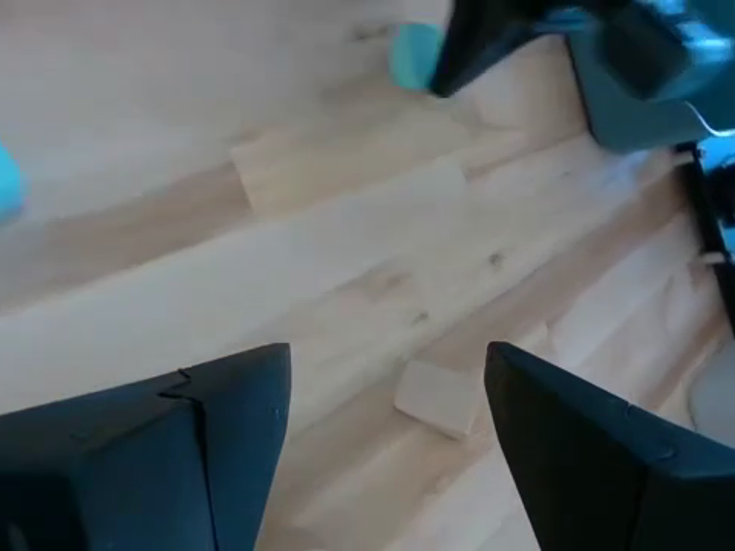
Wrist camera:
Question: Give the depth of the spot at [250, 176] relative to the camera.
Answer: Approx. 0.228 meters

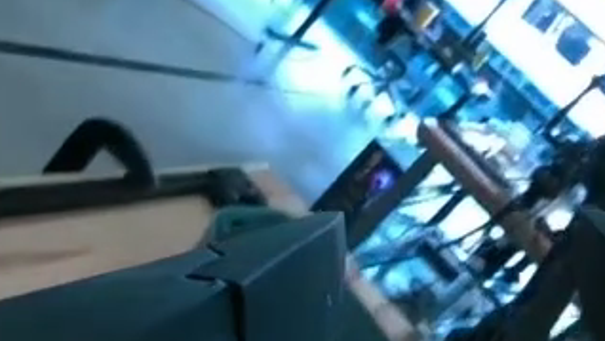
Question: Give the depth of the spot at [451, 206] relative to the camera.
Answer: Approx. 3.088 meters

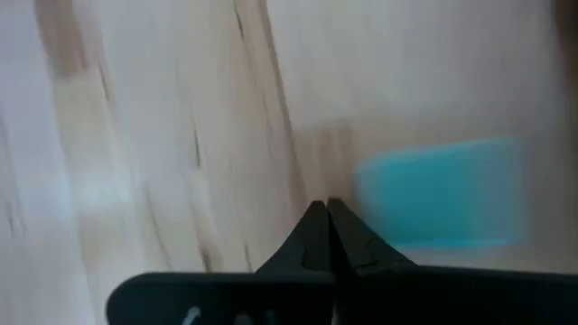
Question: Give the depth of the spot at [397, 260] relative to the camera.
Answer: Approx. 0.063 meters

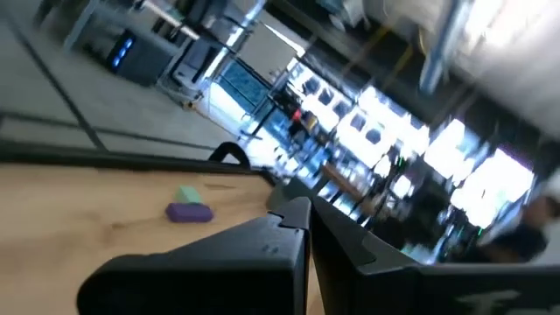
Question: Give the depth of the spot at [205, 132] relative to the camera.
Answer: Approx. 3.559 meters

